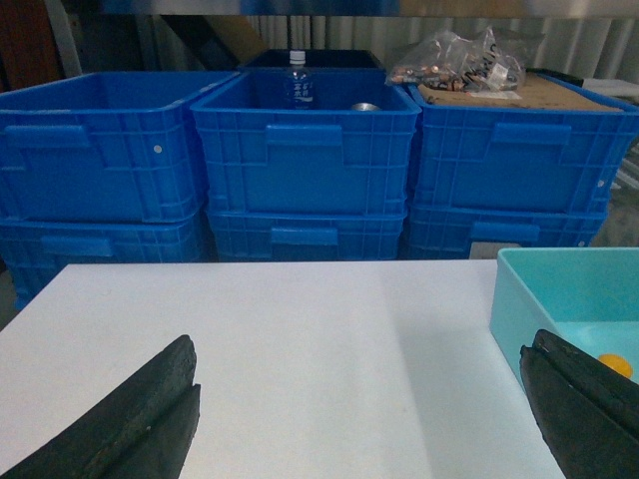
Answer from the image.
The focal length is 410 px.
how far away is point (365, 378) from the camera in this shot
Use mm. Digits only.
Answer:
408
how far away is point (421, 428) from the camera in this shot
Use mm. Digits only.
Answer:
358
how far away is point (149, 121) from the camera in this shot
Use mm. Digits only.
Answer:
503
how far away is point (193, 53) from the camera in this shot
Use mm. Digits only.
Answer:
1265
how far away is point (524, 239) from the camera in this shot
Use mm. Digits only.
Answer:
639
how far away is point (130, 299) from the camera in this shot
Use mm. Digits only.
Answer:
518
